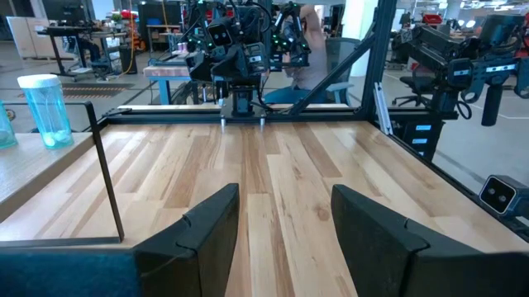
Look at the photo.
the white cap sideways distance from gripper ... 19.8 cm to the left
Image-frame vertical shift to point the gripper at the white cap ... up
approach-axis distance from fingertips to the white cap ... 13.0 cm
